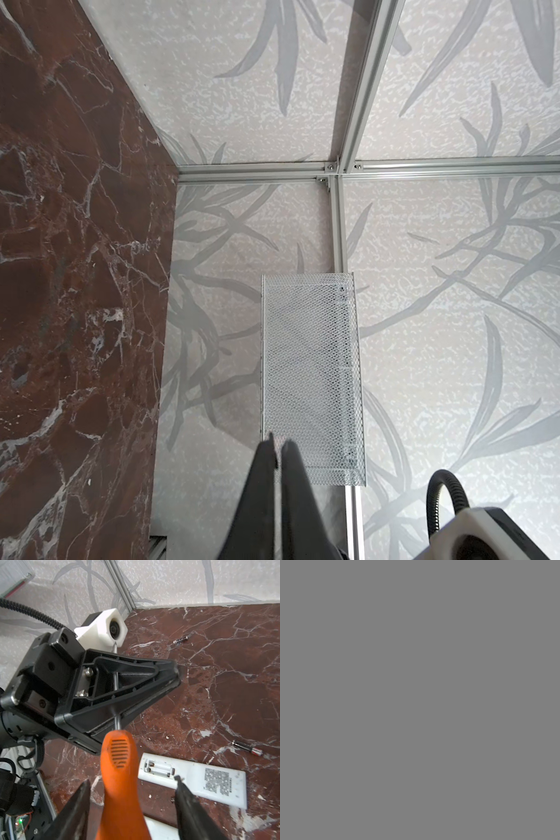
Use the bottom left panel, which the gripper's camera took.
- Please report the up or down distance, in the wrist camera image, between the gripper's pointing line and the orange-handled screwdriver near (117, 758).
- In the end effector frame, the vertical misalignment between the approach axis and the orange-handled screwdriver near (117, 758) is 0.8 inches up.
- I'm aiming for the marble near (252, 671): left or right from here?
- Measured against the claw, the marble near (252, 671) lies right.
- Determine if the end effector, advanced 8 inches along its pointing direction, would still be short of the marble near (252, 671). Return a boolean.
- true
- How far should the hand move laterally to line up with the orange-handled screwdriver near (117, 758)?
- Seen from the wrist camera, the orange-handled screwdriver near (117, 758) is offset from the fingertips by 0.2 inches left.
